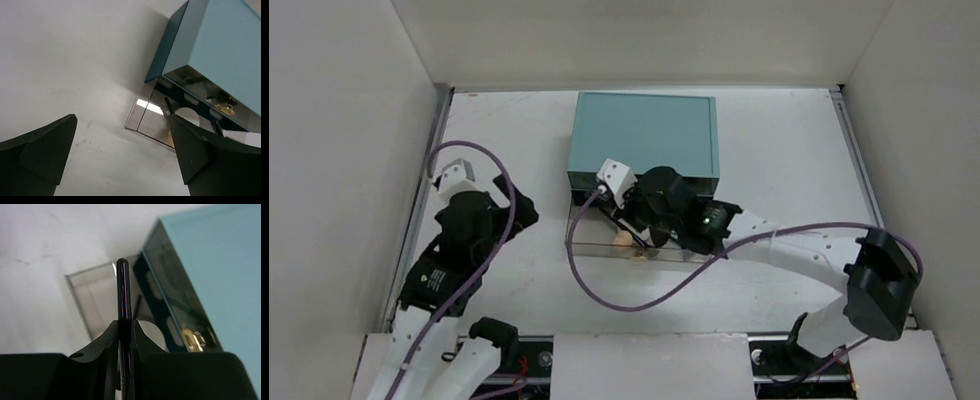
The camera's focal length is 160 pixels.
Between the thin black brush near x=169, y=105 and point x=50, y=33, the lens is nearest to point x=50, y=33.
The nearer to the camera, of point x=75, y=141 and point x=214, y=190, is point x=214, y=190.
The camera is separated from point x=85, y=16 by 37cm.
In terms of distance to the camera, between point x=57, y=176 and point x=134, y=48 the larger belongs to point x=134, y=48.
From the viewpoint of this photo, point x=92, y=109 is 36cm away.
A string stretched from the thin black brush near x=169, y=105 to point x=214, y=190 would measure 35cm.
The distance separating point x=75, y=141 and point x=134, y=48 is roughly 27cm.
